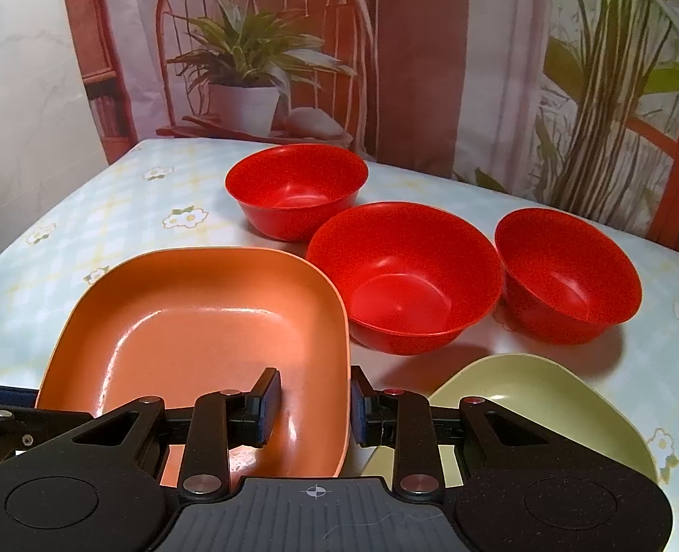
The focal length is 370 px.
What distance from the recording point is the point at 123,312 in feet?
0.511

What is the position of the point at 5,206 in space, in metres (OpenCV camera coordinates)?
(-0.896, -0.202, 0.679)

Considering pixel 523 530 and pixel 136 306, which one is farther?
pixel 136 306

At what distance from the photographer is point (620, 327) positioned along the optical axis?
231mm

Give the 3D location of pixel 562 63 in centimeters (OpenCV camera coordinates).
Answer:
(25.4, -24.1, 30.9)

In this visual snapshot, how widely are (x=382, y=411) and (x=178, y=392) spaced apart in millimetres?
92

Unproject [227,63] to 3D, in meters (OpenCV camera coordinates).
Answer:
(-0.172, -0.341, 0.497)

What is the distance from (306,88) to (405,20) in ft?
0.585

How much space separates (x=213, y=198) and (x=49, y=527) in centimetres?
36.7

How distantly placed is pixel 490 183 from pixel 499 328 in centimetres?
28.6

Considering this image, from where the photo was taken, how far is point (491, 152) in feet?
1.398

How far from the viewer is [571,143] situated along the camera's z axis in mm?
362

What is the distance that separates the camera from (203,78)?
533 mm

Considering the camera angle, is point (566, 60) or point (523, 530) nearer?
point (523, 530)

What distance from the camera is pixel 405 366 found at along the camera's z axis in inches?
8.52

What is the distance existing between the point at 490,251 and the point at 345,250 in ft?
0.319

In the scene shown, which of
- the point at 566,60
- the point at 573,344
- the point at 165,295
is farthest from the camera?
the point at 566,60

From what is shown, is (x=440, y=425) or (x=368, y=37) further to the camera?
(x=368, y=37)

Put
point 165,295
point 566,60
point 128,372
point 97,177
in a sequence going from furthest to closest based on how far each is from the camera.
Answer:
point 97,177
point 566,60
point 165,295
point 128,372

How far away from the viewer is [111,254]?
301 millimetres

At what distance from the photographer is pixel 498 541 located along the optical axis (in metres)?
0.038

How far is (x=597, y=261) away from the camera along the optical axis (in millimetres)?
239

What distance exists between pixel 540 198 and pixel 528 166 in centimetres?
4.8
